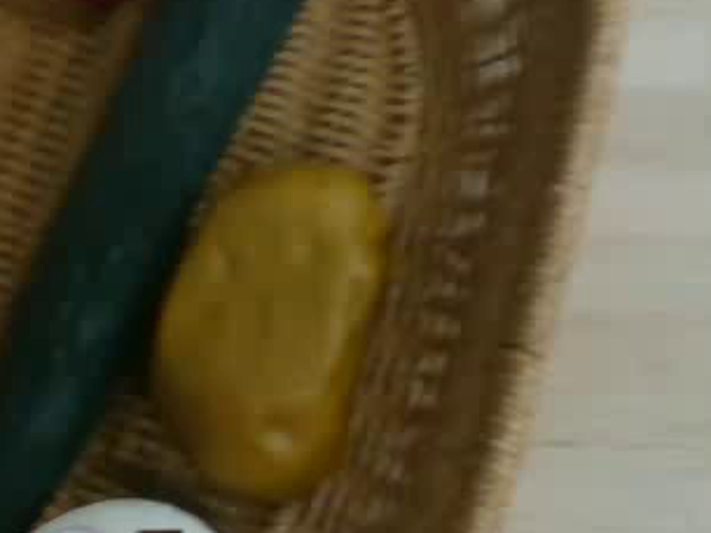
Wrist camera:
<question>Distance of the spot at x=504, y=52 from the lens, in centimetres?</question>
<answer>approx. 41.4 centimetres</answer>
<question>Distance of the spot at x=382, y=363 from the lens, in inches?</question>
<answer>approx. 15.8 inches</answer>
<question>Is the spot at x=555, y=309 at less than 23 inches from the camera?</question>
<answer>yes</answer>
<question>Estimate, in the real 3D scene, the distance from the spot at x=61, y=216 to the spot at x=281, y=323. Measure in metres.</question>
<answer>approx. 0.069 metres</answer>
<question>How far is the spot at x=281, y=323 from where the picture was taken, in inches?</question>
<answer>approx. 14.2 inches</answer>
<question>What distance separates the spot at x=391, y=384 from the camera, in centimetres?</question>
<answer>approx. 39.6 centimetres</answer>
